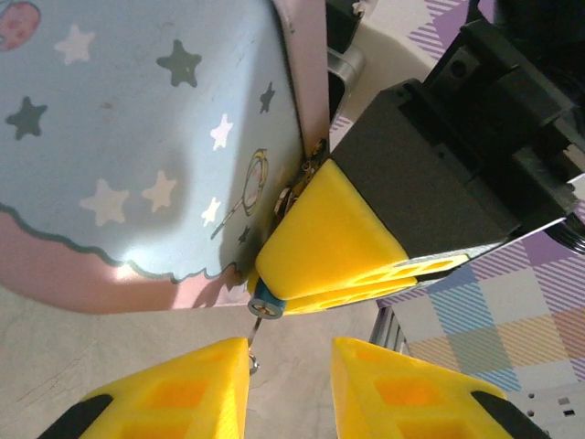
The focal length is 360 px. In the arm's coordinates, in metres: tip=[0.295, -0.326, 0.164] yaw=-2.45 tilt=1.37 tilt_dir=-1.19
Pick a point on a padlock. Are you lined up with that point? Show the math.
Padlock: at (266, 300)
Spot straight below the gripper: (4, 434)
Offset right in the picture ≈ -0.003 m
Offset up in the picture ≈ 0.017 m
Picture right, in the arm's axes = (cos(yaw), sin(yaw)) = (cos(-2.45), sin(-2.45)) = (-0.770, -0.638)
Picture up, in the arm's axes = (-sin(yaw), cos(yaw)) = (0.638, -0.770)
Move = offset right × picture right + offset up × picture up = -0.003 × (-0.770, -0.638) + 0.017 × (0.638, -0.770) = (0.013, -0.011) m
Goal = tip + move = (0.295, -0.326) + (0.013, -0.011) = (0.308, -0.337) m
Length of the move = √(0.013² + (-0.011)²) = 0.017 m
Lined up (within 0.02 m)? 0.017 < 0.02, so yes
